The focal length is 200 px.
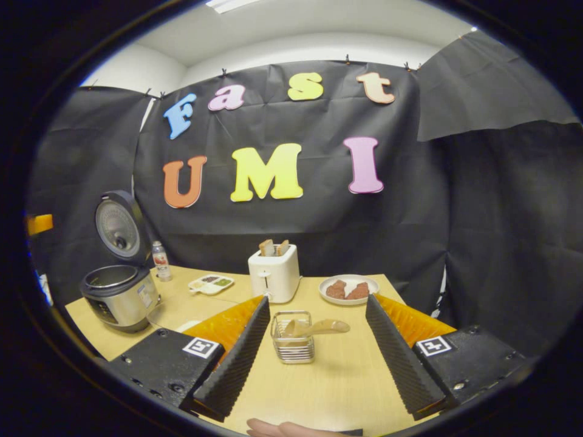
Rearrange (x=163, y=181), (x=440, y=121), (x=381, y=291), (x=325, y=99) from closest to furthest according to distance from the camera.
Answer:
(x=381, y=291), (x=440, y=121), (x=325, y=99), (x=163, y=181)

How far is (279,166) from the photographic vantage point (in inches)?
34.42

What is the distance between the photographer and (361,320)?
1.329 ft

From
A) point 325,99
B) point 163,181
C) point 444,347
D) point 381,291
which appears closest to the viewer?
point 444,347

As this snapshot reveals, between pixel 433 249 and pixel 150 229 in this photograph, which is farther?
pixel 150 229

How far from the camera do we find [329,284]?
24.40 inches

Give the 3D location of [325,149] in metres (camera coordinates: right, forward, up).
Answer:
(0.147, 0.833, 0.361)

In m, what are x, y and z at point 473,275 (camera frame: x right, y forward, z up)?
(0.743, 0.504, -0.267)

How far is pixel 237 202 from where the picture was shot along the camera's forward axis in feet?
2.949

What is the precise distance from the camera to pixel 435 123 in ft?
2.029

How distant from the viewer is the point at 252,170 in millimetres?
889

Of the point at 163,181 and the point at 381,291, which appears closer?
the point at 381,291

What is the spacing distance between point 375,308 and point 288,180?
31.56 inches

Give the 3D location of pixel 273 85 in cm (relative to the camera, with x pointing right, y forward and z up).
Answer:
(-12.7, 84.1, 83.0)

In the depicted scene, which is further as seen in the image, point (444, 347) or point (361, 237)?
point (361, 237)

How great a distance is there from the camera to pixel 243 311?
0.393 feet

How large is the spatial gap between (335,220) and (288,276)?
0.393 m

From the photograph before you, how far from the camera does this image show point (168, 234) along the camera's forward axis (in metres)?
0.931

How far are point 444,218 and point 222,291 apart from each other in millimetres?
1020

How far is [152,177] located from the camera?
0.922 meters

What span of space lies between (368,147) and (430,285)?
843 mm

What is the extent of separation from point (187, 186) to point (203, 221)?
9.28 inches

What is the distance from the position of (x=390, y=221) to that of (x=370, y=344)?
2.093 feet
